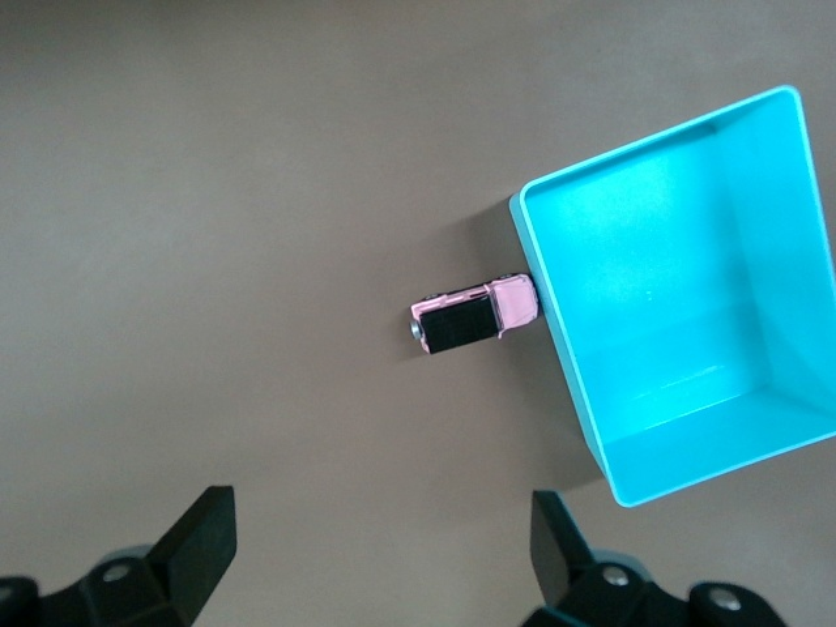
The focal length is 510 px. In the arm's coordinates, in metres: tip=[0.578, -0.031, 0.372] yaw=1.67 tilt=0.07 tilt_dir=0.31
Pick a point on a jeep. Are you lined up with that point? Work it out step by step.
Jeep: pixel (472, 315)
Going straight down, the gripper lands at: (402, 307)
Offset right in the picture: about 0.069 m
Offset up in the picture: about -0.002 m
Picture right, in the arm's axes = (cos(yaw), sin(yaw)) = (cos(1.67), sin(1.67)) = (-0.099, 0.995)
Picture up, in the arm's axes = (-sin(yaw), cos(yaw)) = (-0.995, -0.099)
Move = offset right * picture right + offset up * picture up = 0.069 * (-0.099, 0.995) + (-0.002) * (-0.995, -0.099) = (-0.005, 0.069) m
Target = tip + move = (0.578, -0.031) + (-0.005, 0.069) = (0.573, 0.038) m
Distance to move = sqrt((-0.005)^2 + 0.069^2) = 0.069 m
Lined up (within 0.02 m)? 0.069 >= 0.02, so no
